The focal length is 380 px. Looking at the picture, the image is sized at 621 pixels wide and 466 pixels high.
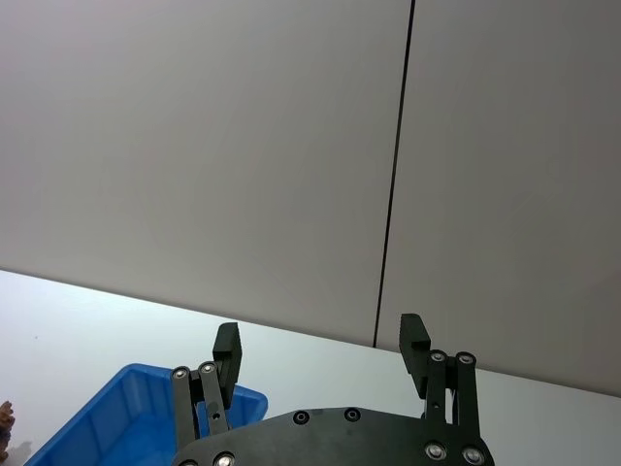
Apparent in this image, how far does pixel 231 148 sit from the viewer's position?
1.750ft

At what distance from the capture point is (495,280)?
497mm

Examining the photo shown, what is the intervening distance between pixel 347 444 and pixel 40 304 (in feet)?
2.380

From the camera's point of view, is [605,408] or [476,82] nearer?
[476,82]

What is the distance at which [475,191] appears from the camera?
46.3 centimetres

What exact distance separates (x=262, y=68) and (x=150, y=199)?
27.4 cm

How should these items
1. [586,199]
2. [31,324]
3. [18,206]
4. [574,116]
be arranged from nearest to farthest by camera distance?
[574,116] < [586,199] < [31,324] < [18,206]

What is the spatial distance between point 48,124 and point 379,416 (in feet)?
2.282

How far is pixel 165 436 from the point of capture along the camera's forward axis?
0.427 metres

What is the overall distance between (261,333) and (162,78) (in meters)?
0.402

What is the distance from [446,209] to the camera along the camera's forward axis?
0.481 m

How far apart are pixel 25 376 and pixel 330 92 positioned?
1.801 feet

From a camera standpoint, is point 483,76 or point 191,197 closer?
point 483,76

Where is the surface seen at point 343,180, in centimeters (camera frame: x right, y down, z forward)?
(4.5, -7.0, 50.6)

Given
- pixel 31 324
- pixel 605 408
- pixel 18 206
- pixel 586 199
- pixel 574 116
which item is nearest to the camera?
pixel 574 116

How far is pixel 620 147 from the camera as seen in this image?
15.85 inches

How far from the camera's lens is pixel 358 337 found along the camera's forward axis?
0.592m

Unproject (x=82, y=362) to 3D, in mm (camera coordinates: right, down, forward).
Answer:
(-319, 183, 536)

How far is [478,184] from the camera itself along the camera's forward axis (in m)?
0.459

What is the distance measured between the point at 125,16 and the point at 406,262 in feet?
1.646

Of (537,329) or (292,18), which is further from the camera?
(537,329)

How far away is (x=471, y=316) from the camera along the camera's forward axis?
526mm

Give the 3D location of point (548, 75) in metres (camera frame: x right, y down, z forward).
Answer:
(0.252, -0.166, 0.398)
